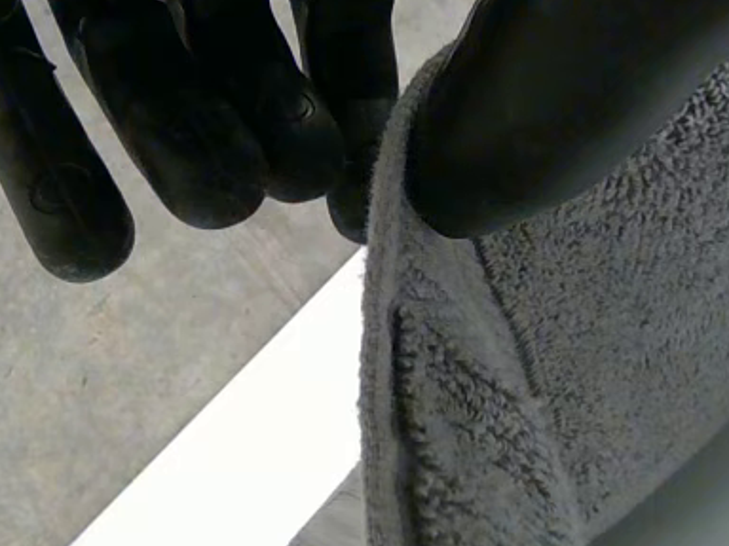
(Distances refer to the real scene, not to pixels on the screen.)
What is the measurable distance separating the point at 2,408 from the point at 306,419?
0.923ft

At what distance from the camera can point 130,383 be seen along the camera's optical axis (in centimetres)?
68.4

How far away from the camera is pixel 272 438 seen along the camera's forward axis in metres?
0.565

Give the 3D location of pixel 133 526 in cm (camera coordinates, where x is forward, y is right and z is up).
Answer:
(59.3, -18.8, -20.6)

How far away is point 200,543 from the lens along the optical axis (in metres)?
0.505

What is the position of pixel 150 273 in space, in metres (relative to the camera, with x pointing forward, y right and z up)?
(0.699, -0.205, -0.001)

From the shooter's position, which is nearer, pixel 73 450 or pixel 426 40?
pixel 73 450

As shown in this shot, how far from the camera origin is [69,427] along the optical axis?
0.653m

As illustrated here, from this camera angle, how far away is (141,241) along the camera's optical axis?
2.280ft

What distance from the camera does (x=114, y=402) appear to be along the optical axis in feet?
2.218

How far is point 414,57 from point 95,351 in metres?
0.492

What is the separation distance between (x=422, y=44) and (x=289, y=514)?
1.993 feet

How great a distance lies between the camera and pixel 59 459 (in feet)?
2.127

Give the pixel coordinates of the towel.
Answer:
(547, 433)

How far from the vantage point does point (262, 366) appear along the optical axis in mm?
711

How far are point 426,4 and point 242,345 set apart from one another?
461 millimetres
